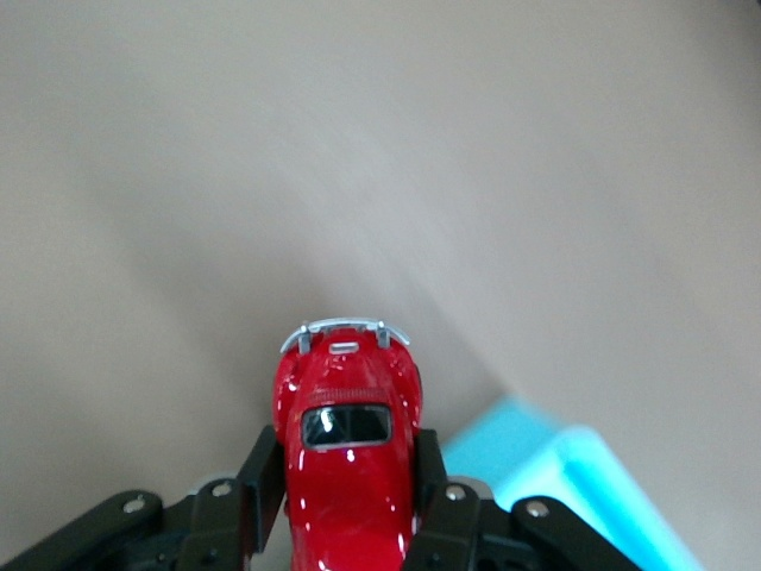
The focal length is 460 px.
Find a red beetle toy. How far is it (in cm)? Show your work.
Location: (347, 395)
Edge pixels: (282, 444), (413, 444)
Size in the image = 413 - 282 = 131 px
Actual size ≈ 3.8 cm
Depth = focal length * actual size / size in the image = 460 * 3.8 / 131 = 13.3 cm
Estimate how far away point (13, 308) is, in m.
0.30
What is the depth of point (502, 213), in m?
0.32
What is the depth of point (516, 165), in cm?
31.6
